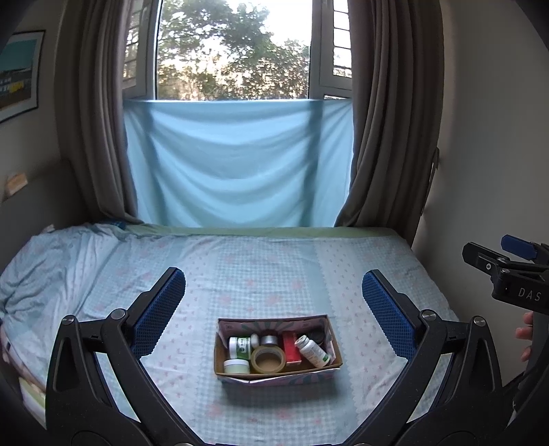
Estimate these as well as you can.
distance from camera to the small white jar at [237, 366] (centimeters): 42.5
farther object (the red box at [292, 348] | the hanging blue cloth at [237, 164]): hanging blue cloth
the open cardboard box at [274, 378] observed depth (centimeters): 38.6
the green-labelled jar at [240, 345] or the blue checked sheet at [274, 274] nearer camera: green-labelled jar
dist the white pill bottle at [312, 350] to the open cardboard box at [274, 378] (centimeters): 13.7
